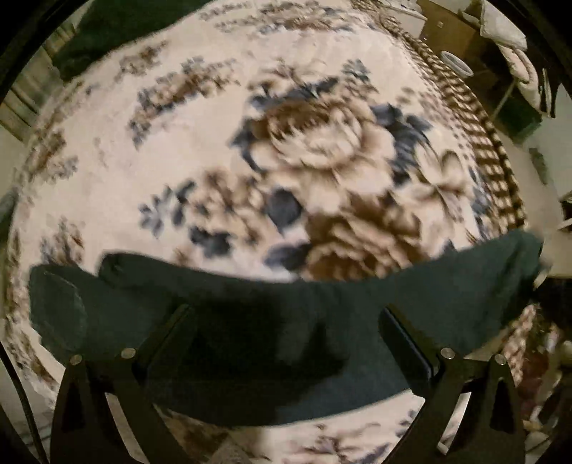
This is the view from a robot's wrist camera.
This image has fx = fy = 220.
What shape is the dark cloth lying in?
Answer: It is stretched out in a long, uneven strip with wavy edges.
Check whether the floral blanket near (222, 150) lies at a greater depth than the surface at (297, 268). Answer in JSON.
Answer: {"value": true}
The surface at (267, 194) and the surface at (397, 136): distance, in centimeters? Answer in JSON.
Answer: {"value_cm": 20.1}
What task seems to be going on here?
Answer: Handling or folding dark fabric
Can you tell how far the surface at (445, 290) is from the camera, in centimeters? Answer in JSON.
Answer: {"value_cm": 20.1}
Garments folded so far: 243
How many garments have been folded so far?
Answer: 243 garments
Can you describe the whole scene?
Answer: A dark piece of fabric is spread across a cream surface covered with a brown and blue-grey flower pattern. Two black gripper fingers reach in from the bottom, and something dark and blurry is at the right end of the fabric. Some other items are partly visible around the edges.
